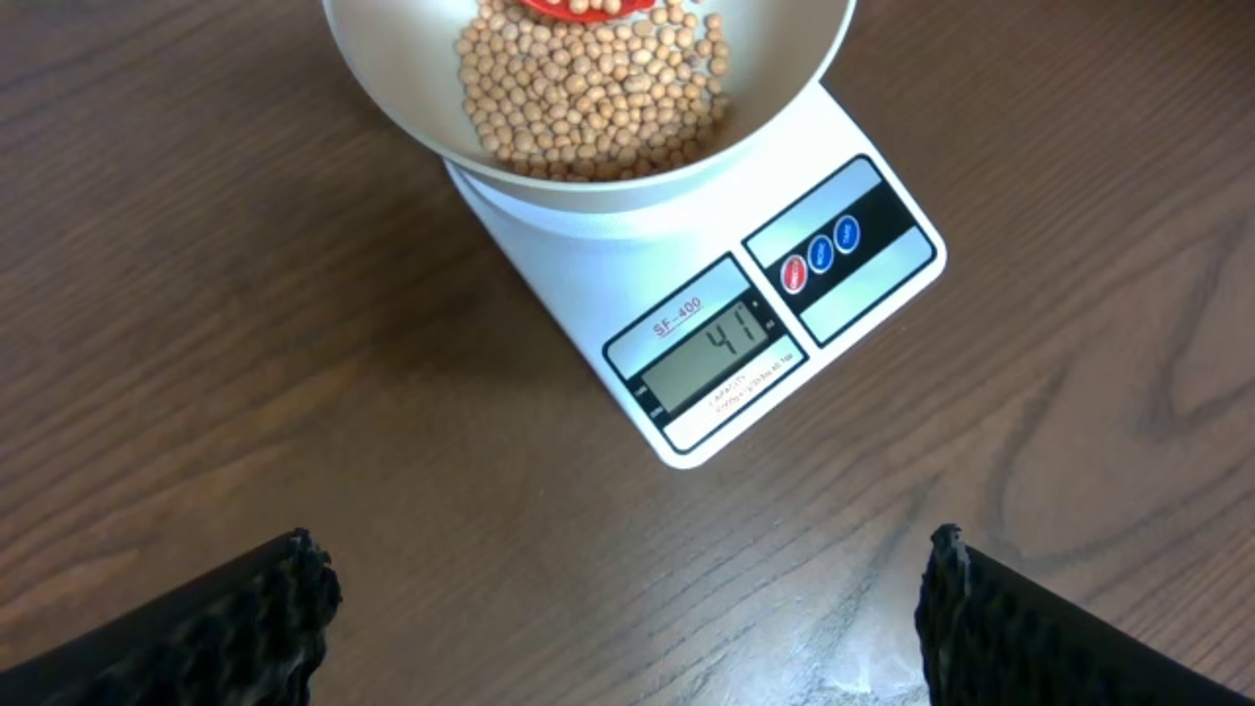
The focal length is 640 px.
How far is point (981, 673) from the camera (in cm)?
8.4
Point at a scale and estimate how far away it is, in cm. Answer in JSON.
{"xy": [730, 283], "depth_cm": 26.1}
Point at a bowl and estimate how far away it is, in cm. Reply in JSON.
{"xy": [395, 36], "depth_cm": 22.4}
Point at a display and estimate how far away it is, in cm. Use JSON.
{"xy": [730, 336], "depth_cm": 25.9}
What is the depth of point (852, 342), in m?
0.27
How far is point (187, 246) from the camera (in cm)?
27.8
